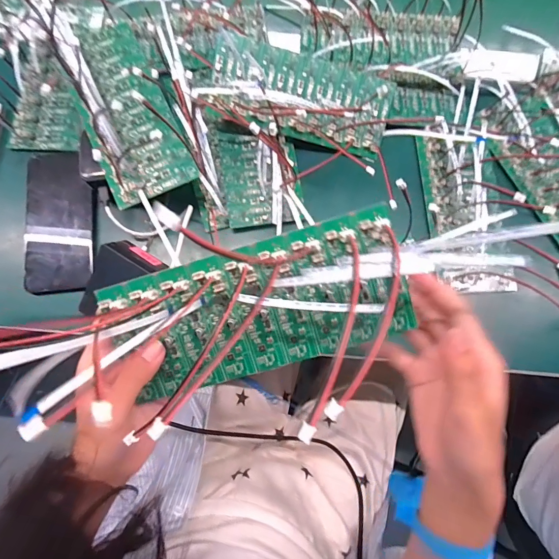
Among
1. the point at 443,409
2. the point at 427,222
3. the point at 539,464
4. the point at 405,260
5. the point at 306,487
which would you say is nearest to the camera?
the point at 405,260

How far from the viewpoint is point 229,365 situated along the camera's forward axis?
245 mm

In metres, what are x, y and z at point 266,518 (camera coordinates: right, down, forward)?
(-0.015, 0.257, 0.388)

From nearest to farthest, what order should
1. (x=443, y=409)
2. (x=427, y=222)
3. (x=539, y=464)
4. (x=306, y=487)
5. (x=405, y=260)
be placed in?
(x=405, y=260) → (x=443, y=409) → (x=427, y=222) → (x=306, y=487) → (x=539, y=464)

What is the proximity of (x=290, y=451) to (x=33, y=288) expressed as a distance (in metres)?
0.389

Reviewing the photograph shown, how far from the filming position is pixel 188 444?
39.9cm

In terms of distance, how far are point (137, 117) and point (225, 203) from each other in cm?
12.0

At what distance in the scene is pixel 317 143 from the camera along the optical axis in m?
0.405

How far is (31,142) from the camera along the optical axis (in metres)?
0.405

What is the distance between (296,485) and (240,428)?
10.1 centimetres

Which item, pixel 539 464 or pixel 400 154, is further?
pixel 539 464

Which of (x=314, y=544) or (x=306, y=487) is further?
(x=306, y=487)

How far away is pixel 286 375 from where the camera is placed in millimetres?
556

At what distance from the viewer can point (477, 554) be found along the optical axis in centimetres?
25.2

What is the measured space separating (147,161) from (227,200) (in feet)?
0.288

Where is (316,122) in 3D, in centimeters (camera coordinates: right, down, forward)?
(4.0, -17.2, 39.5)

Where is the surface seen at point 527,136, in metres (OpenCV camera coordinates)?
(0.274, -0.158, 0.398)

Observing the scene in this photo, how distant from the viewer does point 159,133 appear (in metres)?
0.360

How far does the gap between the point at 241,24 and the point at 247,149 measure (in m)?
0.173

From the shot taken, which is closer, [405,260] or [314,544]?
[405,260]

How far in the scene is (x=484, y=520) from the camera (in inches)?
9.41

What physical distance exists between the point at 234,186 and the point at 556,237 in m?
0.357

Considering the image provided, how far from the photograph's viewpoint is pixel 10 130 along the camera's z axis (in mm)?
401
